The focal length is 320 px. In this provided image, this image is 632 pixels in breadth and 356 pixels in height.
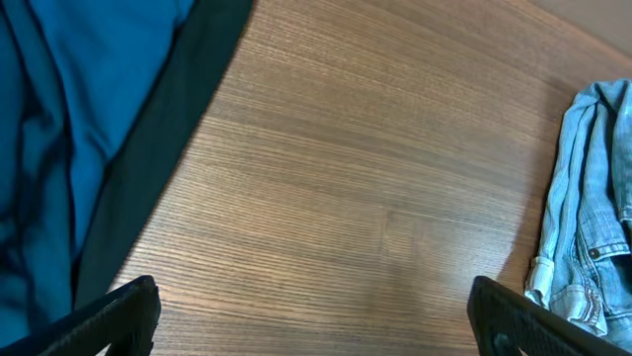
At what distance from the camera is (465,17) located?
33.2 cm

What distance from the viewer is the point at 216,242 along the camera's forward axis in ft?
0.733

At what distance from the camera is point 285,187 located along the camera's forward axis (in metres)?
0.245

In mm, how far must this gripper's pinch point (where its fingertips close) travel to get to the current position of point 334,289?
160

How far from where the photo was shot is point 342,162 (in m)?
0.264

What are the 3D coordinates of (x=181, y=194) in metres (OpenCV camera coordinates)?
(-0.093, 0.011, 0.221)

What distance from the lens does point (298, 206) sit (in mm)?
246

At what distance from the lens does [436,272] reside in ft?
0.913

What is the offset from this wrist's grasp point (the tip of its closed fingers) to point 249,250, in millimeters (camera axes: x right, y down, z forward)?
(-47, 18, 135)

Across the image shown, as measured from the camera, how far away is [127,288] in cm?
8.2

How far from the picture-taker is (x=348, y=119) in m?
0.271

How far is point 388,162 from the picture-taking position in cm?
27.8

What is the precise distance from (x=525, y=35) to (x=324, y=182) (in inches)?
11.86

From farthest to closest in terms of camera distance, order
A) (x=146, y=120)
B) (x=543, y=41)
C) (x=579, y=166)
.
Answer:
(x=543, y=41) > (x=579, y=166) > (x=146, y=120)

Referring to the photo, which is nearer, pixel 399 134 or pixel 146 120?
pixel 146 120

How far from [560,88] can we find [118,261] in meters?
0.465

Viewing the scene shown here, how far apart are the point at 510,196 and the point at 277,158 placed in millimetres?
236

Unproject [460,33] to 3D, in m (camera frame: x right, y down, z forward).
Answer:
(0.148, -0.149, 0.326)

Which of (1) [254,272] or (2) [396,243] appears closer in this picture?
(1) [254,272]

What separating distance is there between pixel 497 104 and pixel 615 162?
0.125m

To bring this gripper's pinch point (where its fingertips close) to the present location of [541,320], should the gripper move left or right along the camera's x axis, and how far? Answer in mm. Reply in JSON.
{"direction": "right", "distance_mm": 49}

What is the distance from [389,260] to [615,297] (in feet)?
0.729

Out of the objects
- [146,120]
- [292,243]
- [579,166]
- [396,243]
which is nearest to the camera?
[146,120]

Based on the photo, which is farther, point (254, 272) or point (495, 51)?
point (495, 51)

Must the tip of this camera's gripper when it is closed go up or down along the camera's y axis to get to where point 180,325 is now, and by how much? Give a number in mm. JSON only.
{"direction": "down", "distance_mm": 63}

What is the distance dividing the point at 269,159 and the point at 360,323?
5.74 inches

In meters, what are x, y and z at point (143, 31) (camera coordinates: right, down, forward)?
(-0.116, -0.099, 0.213)
